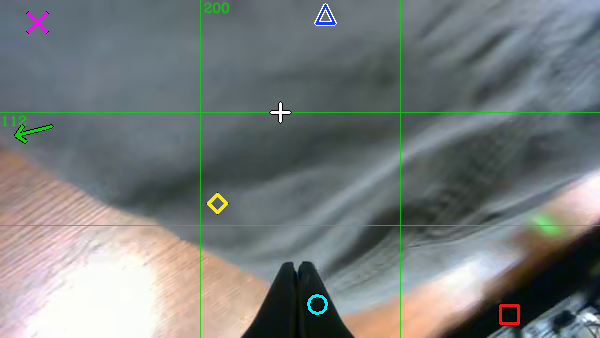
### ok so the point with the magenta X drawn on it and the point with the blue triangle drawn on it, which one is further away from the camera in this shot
point with the blue triangle drawn on it

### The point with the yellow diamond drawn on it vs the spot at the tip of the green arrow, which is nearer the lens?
spot at the tip of the green arrow

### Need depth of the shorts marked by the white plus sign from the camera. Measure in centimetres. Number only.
13.8

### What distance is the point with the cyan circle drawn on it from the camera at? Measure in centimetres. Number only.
6.6

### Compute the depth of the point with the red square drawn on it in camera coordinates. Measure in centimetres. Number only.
27.5

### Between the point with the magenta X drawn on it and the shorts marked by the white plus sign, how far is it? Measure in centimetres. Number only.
8.8

